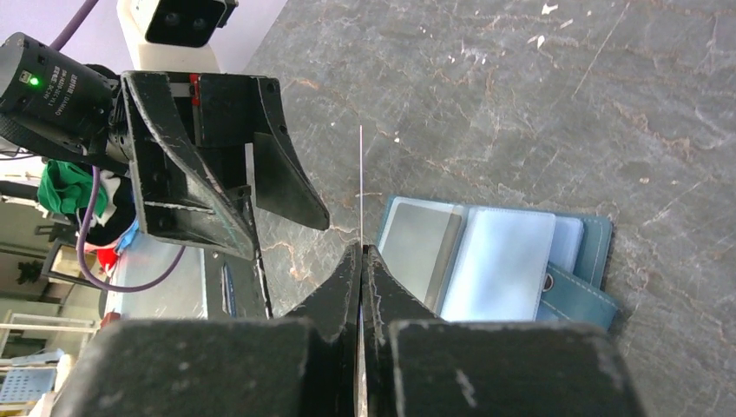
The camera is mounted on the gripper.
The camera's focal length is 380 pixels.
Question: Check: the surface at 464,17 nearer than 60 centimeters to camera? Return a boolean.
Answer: true

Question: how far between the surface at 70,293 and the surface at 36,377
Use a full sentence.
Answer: The direct distance between the surface at 70,293 and the surface at 36,377 works out to 229.8 centimeters.

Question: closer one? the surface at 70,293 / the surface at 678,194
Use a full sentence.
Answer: Depth-wise, of the surface at 70,293 and the surface at 678,194, the nearer is the surface at 678,194.

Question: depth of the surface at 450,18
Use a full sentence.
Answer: The range from the camera to the surface at 450,18 is 32.7 centimeters.

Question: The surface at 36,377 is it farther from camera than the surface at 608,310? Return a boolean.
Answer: true

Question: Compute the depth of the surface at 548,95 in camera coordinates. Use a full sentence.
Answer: In this image, the depth of the surface at 548,95 is roughly 23.6 centimeters.

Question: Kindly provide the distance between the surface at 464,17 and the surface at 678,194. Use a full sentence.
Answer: Taking depth into account, the surface at 464,17 and the surface at 678,194 are 21.8 centimeters apart.

